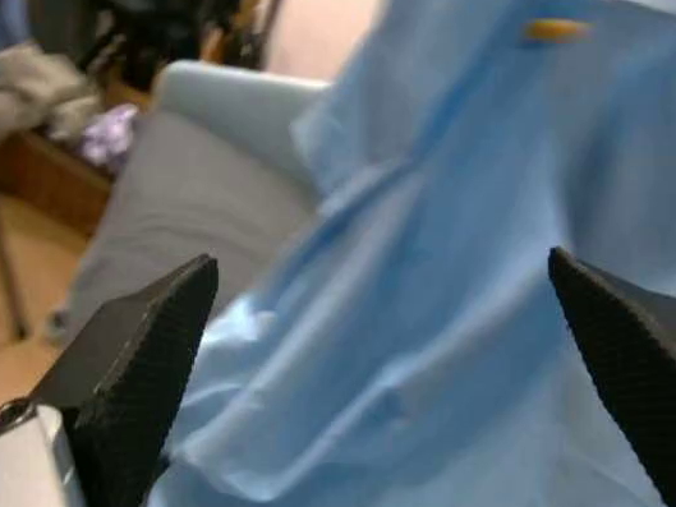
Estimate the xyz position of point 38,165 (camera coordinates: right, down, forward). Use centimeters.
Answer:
(-90.9, -20.1, 127.7)

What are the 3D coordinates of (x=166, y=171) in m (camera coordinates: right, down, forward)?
(-0.420, -0.150, 1.030)

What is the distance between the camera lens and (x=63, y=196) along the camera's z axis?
131.7 cm

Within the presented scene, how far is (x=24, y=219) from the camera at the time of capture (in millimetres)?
1259

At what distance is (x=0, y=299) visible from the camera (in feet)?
3.374

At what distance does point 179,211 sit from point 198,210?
0.051m

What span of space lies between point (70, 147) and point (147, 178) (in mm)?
521

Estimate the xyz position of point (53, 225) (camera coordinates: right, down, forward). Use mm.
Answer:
(-888, -65, 1304)

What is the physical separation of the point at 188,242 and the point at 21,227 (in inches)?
28.69

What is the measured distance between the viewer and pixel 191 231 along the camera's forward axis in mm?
881

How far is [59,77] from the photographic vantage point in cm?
128.0

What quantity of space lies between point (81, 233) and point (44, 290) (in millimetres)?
265

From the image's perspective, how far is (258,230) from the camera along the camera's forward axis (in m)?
1.019

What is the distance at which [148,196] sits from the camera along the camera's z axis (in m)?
0.911

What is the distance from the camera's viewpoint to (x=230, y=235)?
3.081 ft

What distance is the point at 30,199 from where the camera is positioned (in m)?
1.308
